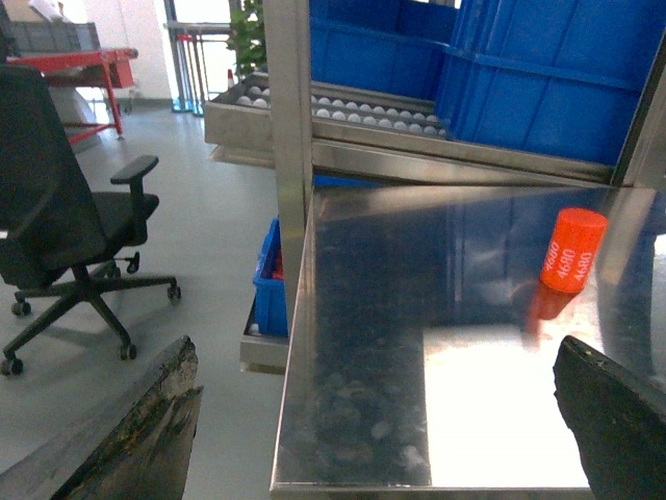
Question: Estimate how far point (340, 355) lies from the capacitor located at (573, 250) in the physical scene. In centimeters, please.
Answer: 27.0 cm

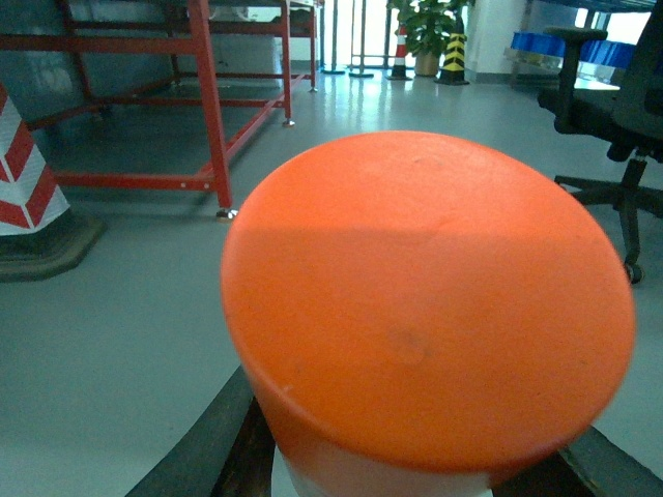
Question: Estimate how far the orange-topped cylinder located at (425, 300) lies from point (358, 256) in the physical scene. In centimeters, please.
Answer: 1.3 cm

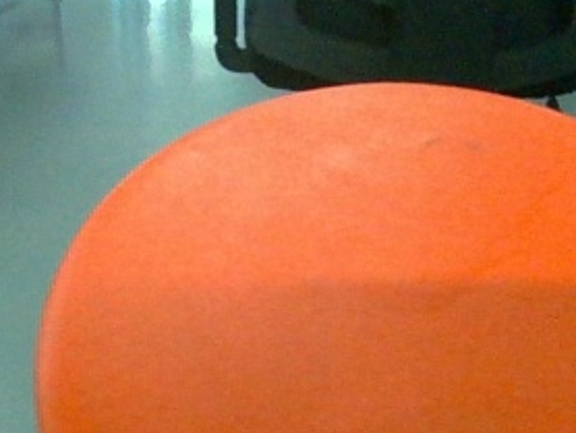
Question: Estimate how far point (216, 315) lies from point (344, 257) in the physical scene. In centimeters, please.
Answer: 1.2 cm

